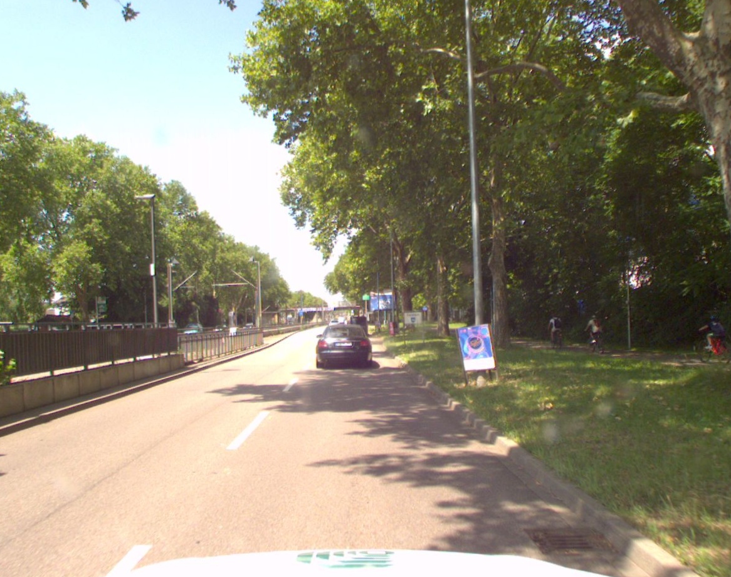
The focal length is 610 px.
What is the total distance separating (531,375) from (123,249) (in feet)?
190

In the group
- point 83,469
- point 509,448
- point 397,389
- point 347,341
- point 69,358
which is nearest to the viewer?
point 83,469

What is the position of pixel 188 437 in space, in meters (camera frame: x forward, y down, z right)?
(7.57, 1.89, -2.28)

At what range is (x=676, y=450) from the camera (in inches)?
220

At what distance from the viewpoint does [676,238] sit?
85.4 feet

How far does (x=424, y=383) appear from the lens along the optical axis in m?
14.2

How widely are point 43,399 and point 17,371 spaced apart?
0.77 m

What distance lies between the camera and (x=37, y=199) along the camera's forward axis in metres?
47.2

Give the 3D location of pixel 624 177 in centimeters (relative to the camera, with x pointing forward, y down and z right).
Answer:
(2794, -480, 1141)

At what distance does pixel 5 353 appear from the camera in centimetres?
899

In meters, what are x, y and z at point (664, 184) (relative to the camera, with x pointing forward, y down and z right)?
(26.97, -4.34, 12.68)

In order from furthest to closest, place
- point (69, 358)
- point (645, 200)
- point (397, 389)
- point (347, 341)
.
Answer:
point (645, 200) > point (347, 341) > point (397, 389) > point (69, 358)

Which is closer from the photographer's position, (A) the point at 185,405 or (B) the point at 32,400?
(B) the point at 32,400

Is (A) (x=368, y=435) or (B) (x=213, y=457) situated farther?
(A) (x=368, y=435)

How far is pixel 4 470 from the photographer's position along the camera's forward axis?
5.91 metres

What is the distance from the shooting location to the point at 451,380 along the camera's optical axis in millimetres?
12727

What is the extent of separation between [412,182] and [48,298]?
66515 millimetres

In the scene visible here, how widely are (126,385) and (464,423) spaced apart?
7763 millimetres

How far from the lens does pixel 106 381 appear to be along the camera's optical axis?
1267 cm

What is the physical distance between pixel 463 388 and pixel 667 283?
18.2 meters

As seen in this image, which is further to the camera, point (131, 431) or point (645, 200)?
point (645, 200)

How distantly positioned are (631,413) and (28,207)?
49468 mm

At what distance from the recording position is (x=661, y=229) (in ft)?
102
